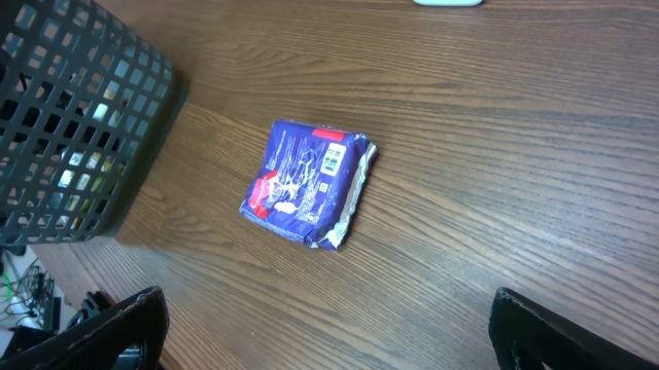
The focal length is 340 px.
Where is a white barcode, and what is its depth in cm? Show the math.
Location: (335, 152)
Edges: (327, 173), (338, 144)
Apparent size = √((338 - 327)² + (173 - 144)²) = 31 px
Real size ≈ 3.2 cm
Distance = focal length · real size / apparent size = 340 · 3.2 / 31 = 35.1 cm
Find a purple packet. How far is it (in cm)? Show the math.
Location: (305, 189)
Edges: (286, 237), (329, 128)
Apparent size = √((329 - 286)² + (237 - 128)²) = 117 px
Real size ≈ 12.6 cm
Distance = focal length · real size / apparent size = 340 · 12.6 / 117 = 36.6 cm
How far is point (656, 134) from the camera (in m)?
0.275
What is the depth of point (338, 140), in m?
0.352
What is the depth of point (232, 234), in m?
0.468
